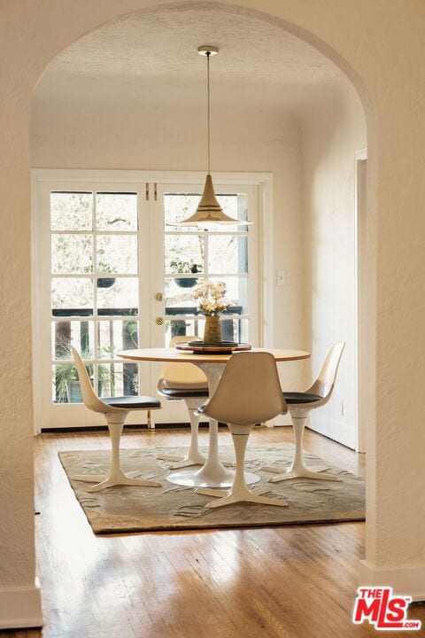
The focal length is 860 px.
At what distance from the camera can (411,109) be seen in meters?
3.17

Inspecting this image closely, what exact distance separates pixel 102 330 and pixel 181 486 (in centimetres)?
237

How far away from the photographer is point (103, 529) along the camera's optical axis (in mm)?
4059

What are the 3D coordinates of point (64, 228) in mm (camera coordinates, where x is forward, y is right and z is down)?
(6980, -1204, -737)

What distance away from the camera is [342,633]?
112 inches

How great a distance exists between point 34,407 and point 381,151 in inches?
174

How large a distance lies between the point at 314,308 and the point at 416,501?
12.6 ft

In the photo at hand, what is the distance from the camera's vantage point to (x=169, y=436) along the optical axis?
6777mm

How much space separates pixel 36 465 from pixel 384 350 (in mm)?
3138

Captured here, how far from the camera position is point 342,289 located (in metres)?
6.36

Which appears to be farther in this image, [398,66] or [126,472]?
[126,472]

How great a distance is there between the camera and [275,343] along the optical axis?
7.19 m

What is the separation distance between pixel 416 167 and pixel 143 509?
2.27 metres

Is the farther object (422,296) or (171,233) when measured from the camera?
(171,233)

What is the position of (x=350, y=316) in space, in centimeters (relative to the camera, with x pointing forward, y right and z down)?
(620, 99, -2)

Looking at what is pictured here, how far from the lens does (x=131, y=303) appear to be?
7113mm

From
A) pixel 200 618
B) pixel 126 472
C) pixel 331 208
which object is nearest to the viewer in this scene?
pixel 200 618

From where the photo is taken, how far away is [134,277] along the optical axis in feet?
23.3

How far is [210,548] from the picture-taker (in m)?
3.78

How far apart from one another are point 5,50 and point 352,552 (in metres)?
2.46

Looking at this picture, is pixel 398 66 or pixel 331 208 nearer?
pixel 398 66

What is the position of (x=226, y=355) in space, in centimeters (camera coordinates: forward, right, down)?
(478, 8, 20)

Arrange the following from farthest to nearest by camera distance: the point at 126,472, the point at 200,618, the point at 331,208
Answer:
the point at 331,208 > the point at 126,472 > the point at 200,618
